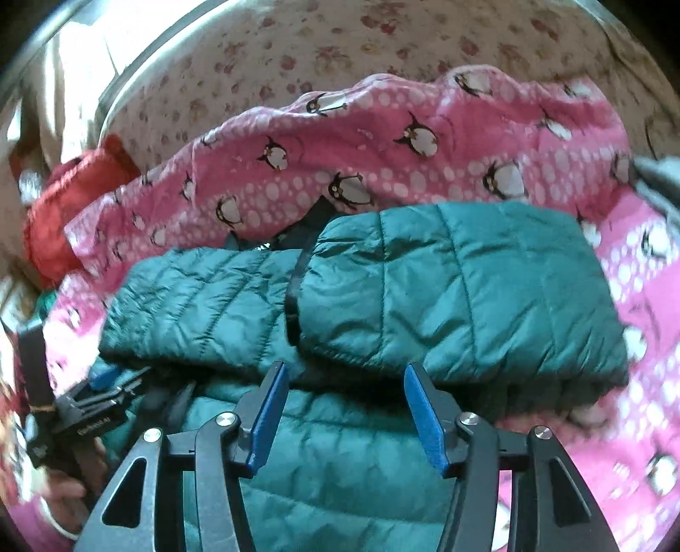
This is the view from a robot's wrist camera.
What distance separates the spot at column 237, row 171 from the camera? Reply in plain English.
Seen from the camera, the spot at column 237, row 171 lies at a depth of 0.325 m.

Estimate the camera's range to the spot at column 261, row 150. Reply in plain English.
The depth of the spot at column 261, row 150 is 0.305 m.

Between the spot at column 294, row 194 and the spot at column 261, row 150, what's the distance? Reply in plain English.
distance from the spot at column 294, row 194 to the spot at column 261, row 150 is roughly 0.083 m

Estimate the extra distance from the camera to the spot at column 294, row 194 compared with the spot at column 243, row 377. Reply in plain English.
Seen from the camera, the spot at column 294, row 194 lies further off than the spot at column 243, row 377 by about 0.146 m.

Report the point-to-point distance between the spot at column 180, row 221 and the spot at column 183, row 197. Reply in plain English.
distance from the spot at column 180, row 221 to the spot at column 183, row 197 is roughly 0.042 m

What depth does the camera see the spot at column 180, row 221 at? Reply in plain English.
Measured from the camera, the spot at column 180, row 221 is 0.382 m away.

